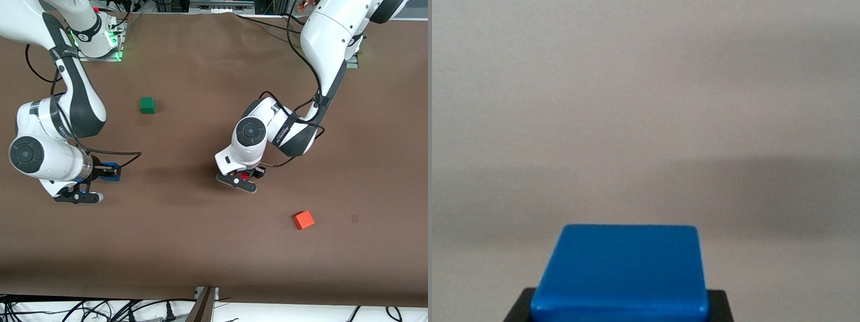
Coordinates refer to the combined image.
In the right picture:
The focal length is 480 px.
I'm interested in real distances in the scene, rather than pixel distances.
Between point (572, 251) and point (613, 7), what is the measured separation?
0.578 ft

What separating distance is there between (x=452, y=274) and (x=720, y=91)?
0.790ft

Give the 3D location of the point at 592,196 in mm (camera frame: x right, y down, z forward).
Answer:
(-37, 24, 334)

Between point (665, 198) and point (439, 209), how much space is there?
16.2 cm

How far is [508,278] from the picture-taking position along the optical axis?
36.3cm

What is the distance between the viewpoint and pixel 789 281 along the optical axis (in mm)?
346

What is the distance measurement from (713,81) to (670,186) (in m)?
0.077

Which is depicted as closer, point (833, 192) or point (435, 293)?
point (833, 192)

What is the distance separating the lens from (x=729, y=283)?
0.350 metres

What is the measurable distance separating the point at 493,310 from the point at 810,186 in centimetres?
25.4

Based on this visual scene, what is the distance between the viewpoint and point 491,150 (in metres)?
0.327

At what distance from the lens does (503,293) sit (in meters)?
0.369

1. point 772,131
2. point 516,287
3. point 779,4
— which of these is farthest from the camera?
point 516,287

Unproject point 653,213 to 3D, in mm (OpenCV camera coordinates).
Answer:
(6, 36, 335)

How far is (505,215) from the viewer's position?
0.344 metres

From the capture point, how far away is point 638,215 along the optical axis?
1.104ft

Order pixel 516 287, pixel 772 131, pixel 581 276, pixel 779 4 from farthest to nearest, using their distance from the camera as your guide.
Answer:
pixel 516 287 > pixel 772 131 > pixel 779 4 > pixel 581 276

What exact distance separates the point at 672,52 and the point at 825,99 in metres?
0.101

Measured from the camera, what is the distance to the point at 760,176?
319 mm

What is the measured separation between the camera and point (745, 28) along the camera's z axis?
28.6 cm

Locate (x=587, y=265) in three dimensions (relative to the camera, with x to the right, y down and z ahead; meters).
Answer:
(-0.019, 0.033, 0.155)

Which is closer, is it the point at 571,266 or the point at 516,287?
the point at 571,266

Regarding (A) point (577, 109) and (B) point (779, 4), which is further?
(A) point (577, 109)
